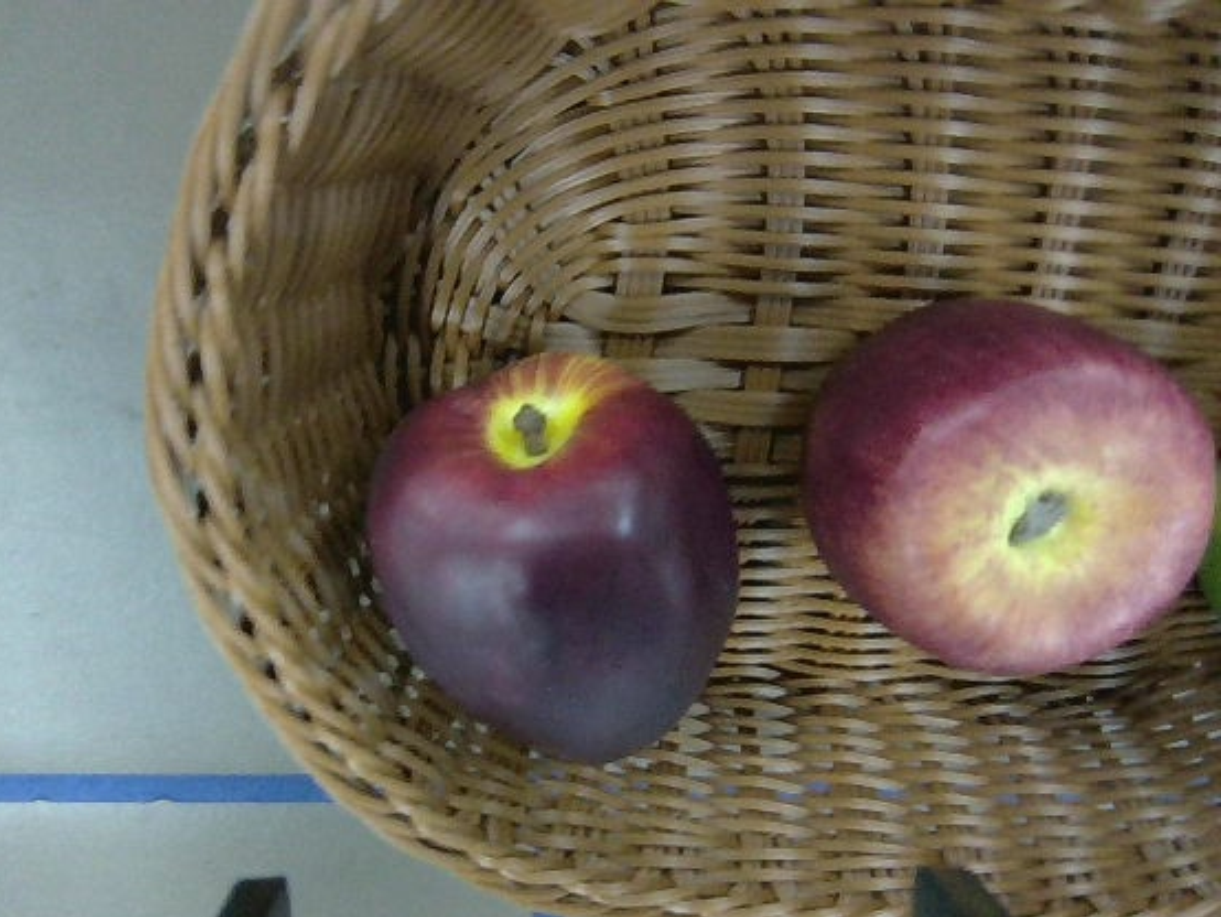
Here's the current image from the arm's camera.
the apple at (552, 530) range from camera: 18.8 centimeters.
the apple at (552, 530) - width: 7.2 centimeters.
